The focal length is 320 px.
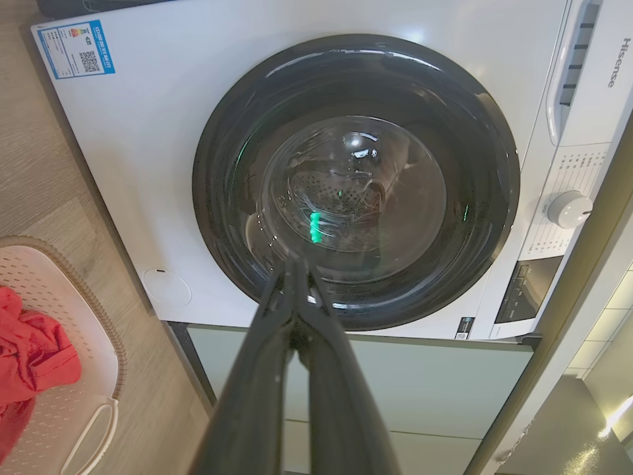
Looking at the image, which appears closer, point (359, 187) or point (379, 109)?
point (379, 109)

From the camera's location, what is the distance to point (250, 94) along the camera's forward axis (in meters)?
0.41

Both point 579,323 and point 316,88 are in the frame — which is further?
point 579,323

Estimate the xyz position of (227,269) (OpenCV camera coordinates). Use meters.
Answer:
(-0.157, 0.056, 0.563)

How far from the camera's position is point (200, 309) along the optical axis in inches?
27.87

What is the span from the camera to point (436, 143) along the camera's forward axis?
0.42 meters

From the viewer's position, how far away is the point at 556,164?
431 mm

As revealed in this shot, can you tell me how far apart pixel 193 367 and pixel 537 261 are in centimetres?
85.0

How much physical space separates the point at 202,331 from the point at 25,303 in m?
0.41

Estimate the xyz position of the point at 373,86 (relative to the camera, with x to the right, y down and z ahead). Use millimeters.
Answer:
(69, -182, 386)

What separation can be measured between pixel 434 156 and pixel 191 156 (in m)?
0.36

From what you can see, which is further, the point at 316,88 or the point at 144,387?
the point at 144,387

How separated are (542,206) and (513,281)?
14.6 cm

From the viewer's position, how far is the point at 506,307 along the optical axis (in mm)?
593

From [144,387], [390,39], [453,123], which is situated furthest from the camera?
[144,387]

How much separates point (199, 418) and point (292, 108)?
103.2 cm

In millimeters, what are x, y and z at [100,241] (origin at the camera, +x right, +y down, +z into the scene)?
(-418, 7, 605)

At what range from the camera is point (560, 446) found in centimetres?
116.7

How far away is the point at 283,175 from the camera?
50.8cm

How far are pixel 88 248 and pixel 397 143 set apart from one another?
572 millimetres

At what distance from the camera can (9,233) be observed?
1.428 ft

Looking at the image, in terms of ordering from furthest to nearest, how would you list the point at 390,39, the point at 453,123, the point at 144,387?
the point at 144,387 → the point at 453,123 → the point at 390,39

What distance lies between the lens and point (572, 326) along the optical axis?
1.903 feet
